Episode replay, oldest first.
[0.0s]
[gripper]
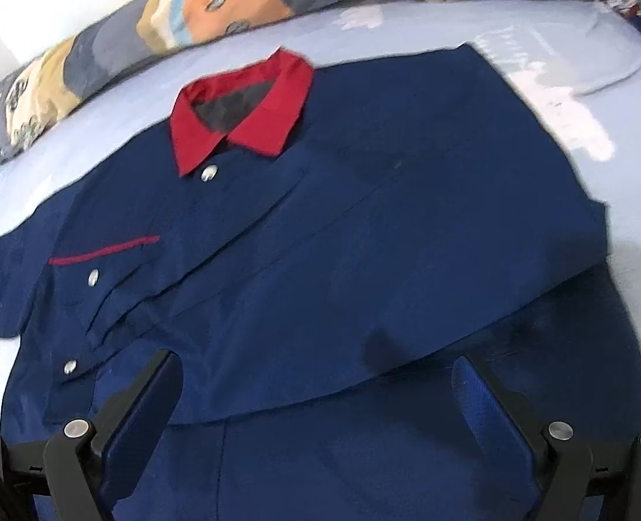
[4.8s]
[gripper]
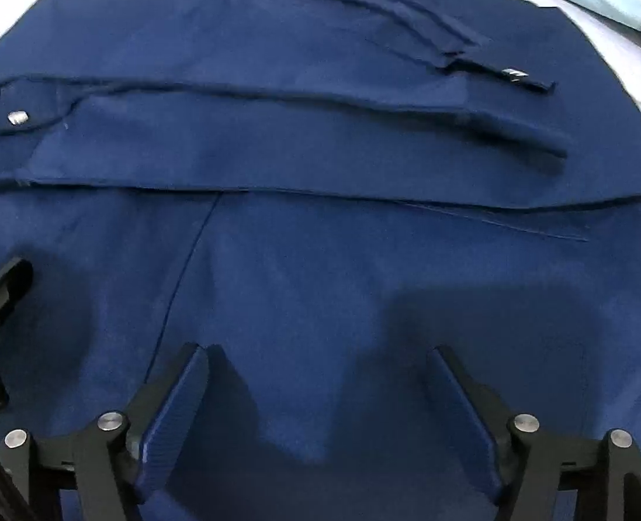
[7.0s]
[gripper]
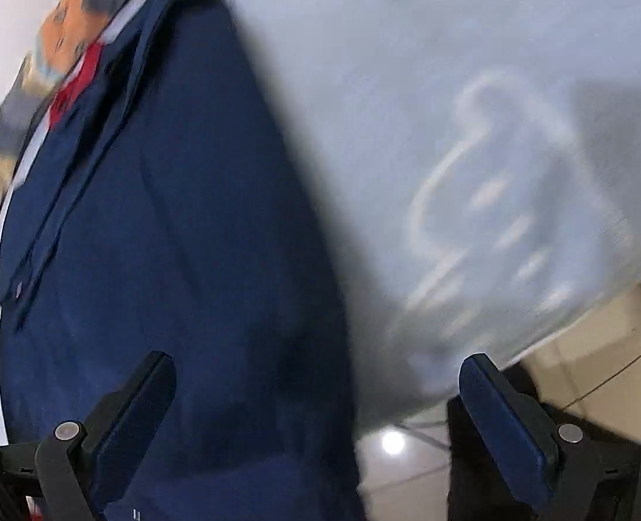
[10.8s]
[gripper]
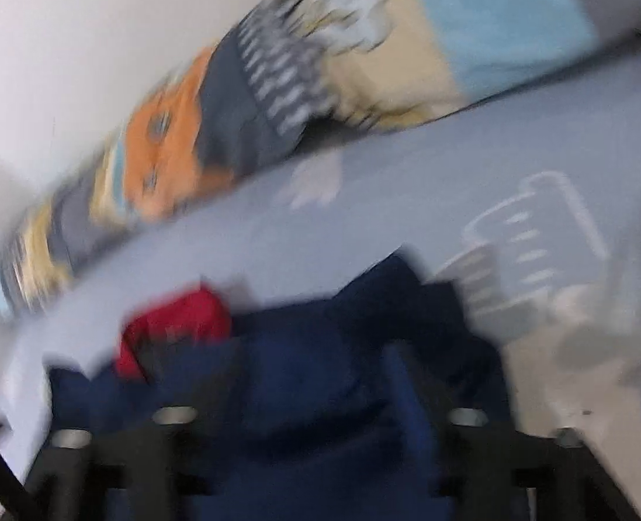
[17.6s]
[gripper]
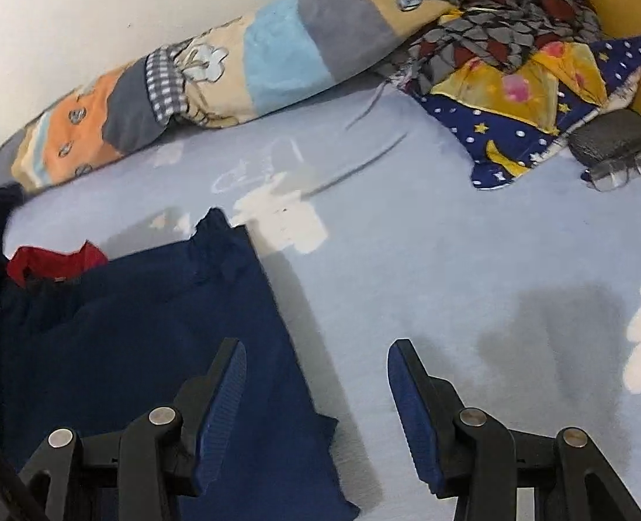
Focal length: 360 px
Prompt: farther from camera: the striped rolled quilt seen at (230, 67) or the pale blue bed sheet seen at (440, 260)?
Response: the striped rolled quilt

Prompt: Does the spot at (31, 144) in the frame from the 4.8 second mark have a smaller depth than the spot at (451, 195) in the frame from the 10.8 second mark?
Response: yes

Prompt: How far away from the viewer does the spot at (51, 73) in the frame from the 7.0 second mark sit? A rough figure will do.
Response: around 512 millimeters

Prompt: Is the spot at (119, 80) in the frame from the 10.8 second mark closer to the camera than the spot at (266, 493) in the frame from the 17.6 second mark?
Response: no

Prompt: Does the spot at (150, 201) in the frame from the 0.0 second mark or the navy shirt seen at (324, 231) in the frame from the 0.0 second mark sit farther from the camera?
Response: the spot at (150, 201) in the frame from the 0.0 second mark

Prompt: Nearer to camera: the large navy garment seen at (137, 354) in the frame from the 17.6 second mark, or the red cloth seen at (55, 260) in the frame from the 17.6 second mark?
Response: the large navy garment

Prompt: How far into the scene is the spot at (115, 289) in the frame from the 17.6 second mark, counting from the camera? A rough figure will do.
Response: around 319 millimeters

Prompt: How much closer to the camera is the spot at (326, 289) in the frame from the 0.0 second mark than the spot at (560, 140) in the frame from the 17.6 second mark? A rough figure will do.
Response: 105 millimeters

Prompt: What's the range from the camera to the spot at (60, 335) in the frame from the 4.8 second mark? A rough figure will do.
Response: around 116 millimeters

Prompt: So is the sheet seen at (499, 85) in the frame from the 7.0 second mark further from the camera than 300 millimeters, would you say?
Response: no

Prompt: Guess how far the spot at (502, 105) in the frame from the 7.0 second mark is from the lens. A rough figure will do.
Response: around 130 millimeters

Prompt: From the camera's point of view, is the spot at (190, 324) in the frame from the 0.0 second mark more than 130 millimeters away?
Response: yes

